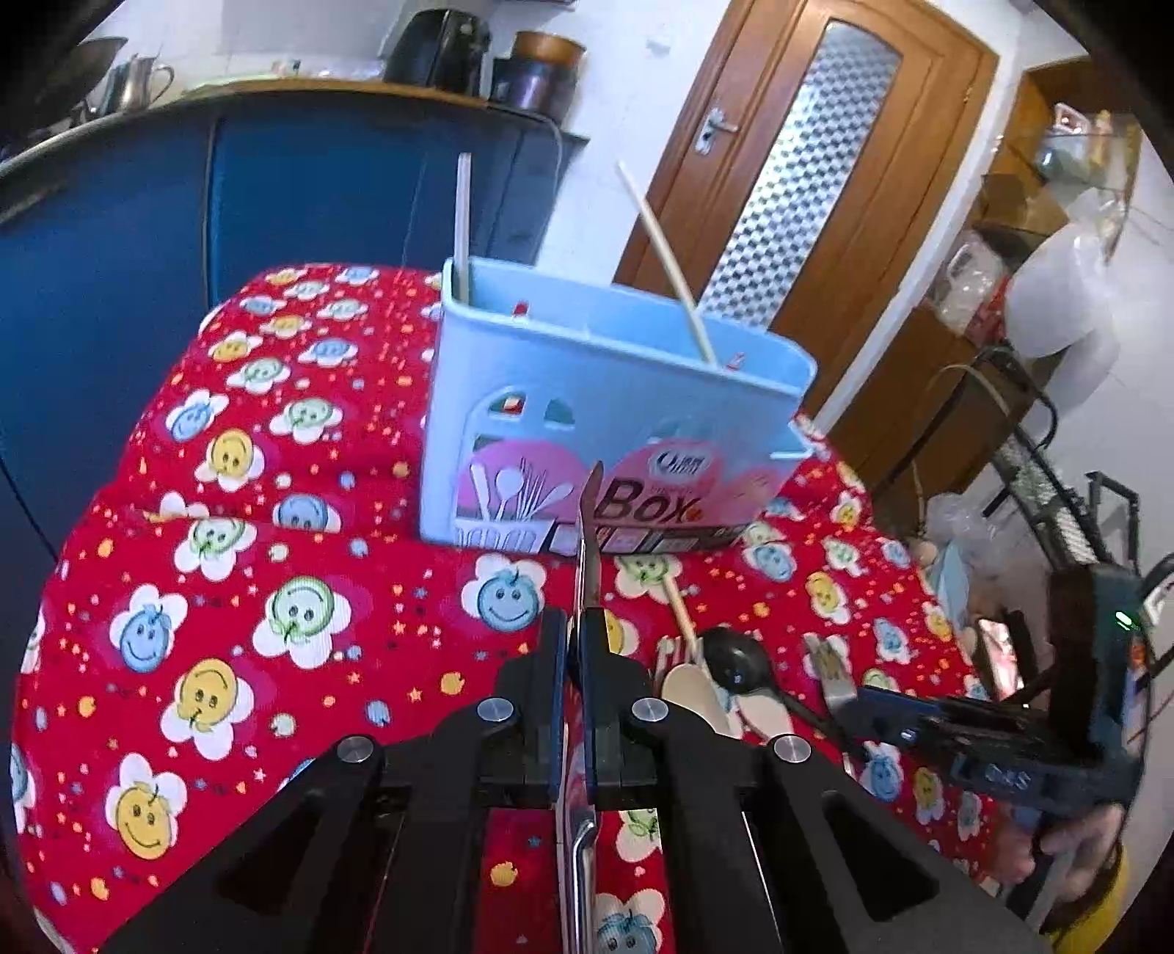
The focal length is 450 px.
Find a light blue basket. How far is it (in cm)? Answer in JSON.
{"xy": [593, 376], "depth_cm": 14.6}
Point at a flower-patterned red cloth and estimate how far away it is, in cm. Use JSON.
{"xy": [246, 604], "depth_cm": 14.1}
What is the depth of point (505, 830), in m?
0.122
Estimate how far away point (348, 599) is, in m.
0.160
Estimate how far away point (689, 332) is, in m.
0.206
